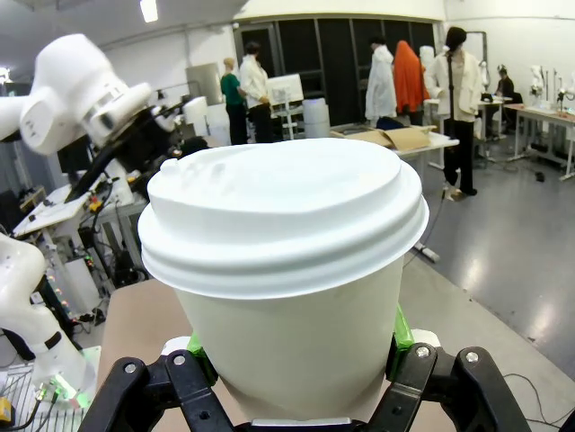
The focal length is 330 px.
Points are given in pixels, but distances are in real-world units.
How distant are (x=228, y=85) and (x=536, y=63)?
16.470 ft

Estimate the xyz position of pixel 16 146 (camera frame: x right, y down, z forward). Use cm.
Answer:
(-405.1, -115.3, 360.3)

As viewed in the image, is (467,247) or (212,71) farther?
(212,71)

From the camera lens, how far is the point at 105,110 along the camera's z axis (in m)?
0.336

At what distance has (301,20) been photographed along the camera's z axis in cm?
542.3

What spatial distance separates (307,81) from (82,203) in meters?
4.983

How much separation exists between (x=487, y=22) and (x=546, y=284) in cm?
533.8

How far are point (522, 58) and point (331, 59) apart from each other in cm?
364.9

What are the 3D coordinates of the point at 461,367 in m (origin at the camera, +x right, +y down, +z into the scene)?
(0.054, 0.044, 0.084)

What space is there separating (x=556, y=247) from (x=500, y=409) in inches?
116.50

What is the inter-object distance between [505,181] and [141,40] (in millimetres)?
6216

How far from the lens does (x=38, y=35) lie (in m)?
2.660

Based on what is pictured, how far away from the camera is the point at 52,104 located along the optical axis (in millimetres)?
327

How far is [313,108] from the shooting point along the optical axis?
4.515 meters

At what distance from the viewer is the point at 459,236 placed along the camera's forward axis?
2476mm

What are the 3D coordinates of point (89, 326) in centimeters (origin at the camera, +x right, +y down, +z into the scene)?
(-141.8, 73.5, 197.6)

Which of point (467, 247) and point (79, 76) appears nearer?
point (79, 76)

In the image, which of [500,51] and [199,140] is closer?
[199,140]

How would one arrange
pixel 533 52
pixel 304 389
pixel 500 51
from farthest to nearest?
pixel 500 51 > pixel 533 52 > pixel 304 389

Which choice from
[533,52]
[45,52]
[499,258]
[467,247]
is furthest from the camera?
[533,52]

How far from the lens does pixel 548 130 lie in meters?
3.674

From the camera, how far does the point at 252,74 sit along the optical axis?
3897mm

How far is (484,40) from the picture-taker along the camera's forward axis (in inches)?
186.06
